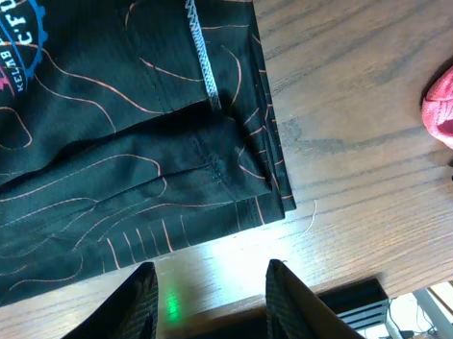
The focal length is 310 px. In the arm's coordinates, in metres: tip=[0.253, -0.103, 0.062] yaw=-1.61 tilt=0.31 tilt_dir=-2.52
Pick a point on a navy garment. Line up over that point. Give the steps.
Navy garment: pixel (81, 169)
Spot straight below the gripper: (185, 168)
Gap right in the picture ≈ -0.045 m
Gap up in the picture ≈ 0.002 m
Picture right, in the arm's axes = (cos(yaw), sin(yaw)) = (cos(-1.61), sin(-1.61)) = (-0.039, -0.999)
Picture up, in the arm's axes = (-sin(yaw), cos(yaw)) = (0.999, -0.039)
Move = gap right × picture right + gap up × picture up = -0.045 × (-0.039, -0.999) + 0.002 × (0.999, -0.039) = (0.004, 0.045) m
Target = tip + move = (0.253, -0.103) + (0.004, 0.045) = (0.257, -0.058) m
Length of the move = √(0.004² + 0.045²) = 0.045 m
Lined up before the move (within 0.02 m)? 0.045 ≥ 0.02, so no
